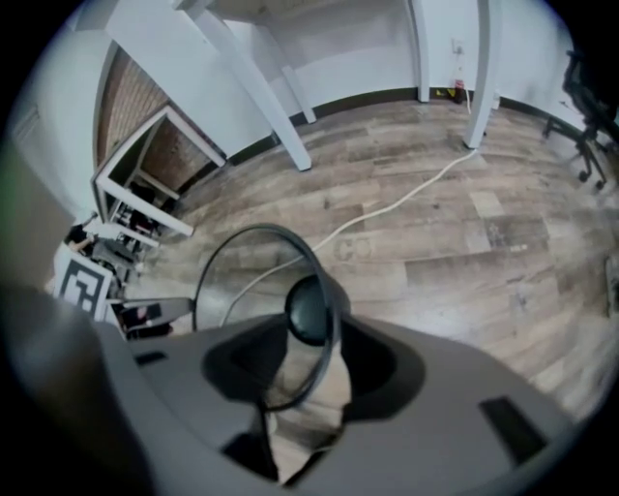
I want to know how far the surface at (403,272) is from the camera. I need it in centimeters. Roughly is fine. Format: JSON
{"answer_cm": 33}

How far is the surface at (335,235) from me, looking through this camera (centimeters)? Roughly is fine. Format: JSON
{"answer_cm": 45}

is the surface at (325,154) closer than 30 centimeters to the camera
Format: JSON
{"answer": false}

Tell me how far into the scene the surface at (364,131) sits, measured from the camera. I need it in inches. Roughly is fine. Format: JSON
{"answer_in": 23}

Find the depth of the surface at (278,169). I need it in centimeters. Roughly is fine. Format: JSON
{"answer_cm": 72}

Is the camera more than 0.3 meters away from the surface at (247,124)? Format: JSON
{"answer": true}

